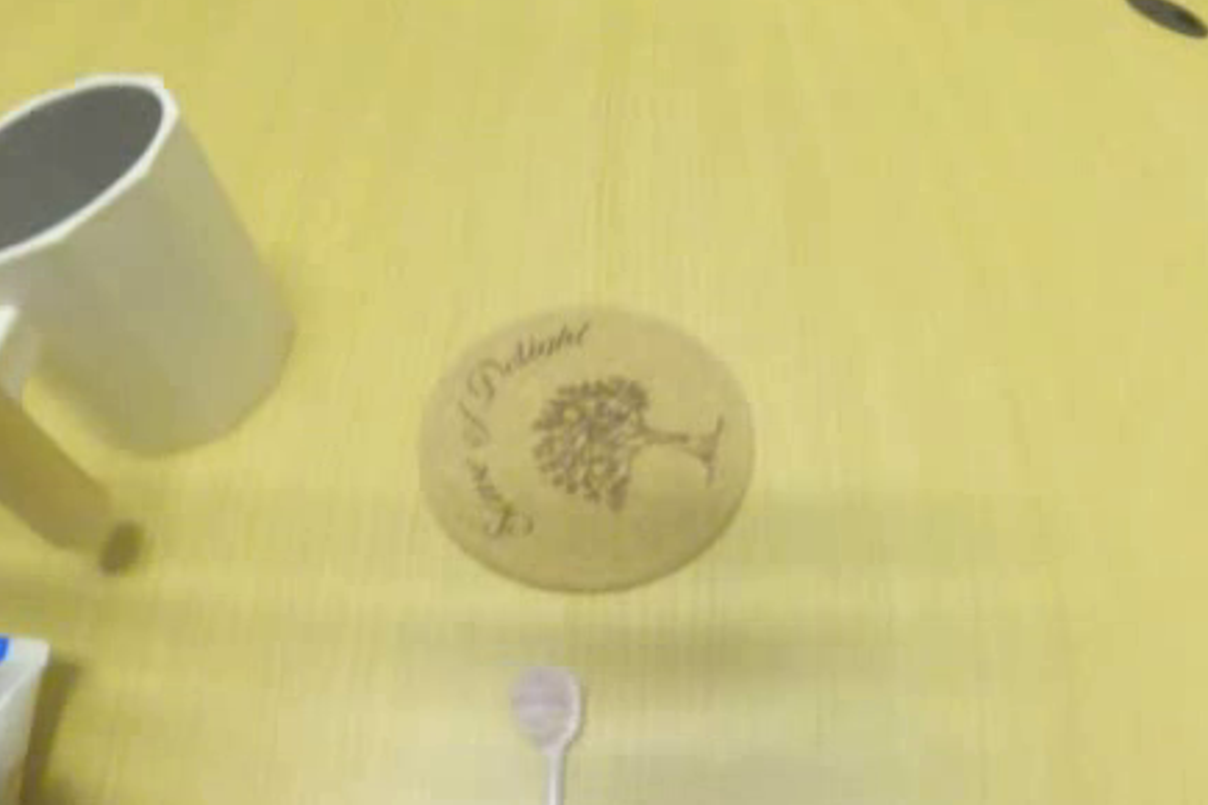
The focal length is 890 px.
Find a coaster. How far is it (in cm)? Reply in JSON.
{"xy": [587, 431], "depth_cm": 21.1}
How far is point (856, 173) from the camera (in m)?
0.250
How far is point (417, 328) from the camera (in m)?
0.235
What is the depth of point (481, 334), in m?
0.232
